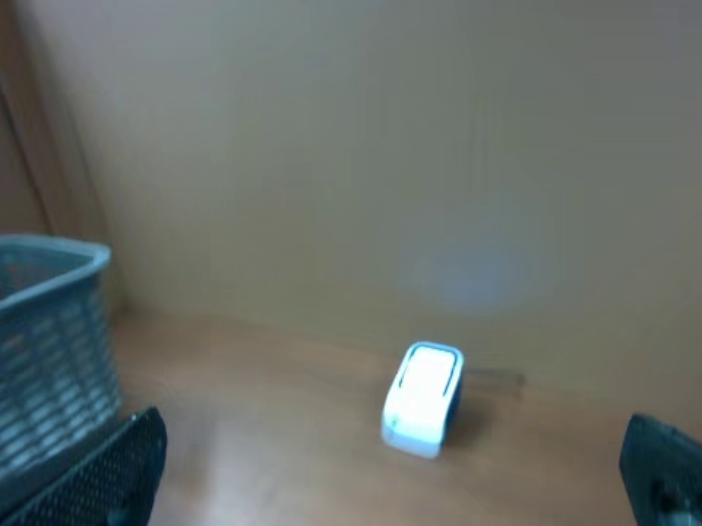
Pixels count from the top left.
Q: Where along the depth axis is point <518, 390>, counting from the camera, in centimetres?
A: 75.4 centimetres
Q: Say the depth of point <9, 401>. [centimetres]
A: 59.2 centimetres
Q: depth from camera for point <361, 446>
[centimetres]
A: 68.4 centimetres
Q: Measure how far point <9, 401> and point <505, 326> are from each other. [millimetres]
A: 655 millimetres
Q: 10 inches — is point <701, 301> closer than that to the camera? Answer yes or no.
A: no
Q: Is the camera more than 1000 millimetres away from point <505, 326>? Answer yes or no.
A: no
